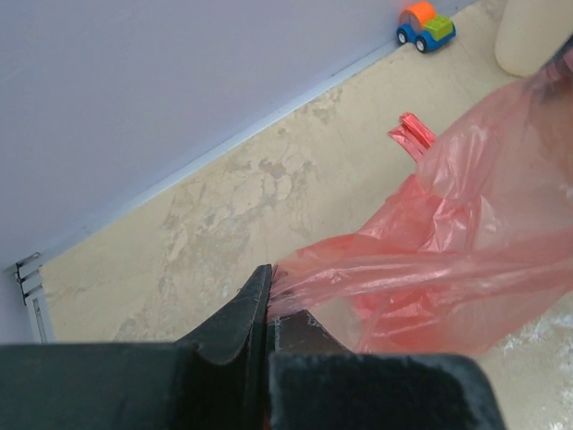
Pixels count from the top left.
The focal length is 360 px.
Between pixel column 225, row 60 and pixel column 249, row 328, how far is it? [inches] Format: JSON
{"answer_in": 19.8}
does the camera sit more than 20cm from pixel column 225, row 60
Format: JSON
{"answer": true}
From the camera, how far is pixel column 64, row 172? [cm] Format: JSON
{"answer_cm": 51.8}
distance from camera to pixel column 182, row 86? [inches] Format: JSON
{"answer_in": 20.1}
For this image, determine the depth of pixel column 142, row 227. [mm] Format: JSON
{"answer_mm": 567}
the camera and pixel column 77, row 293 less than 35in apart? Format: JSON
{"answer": true}
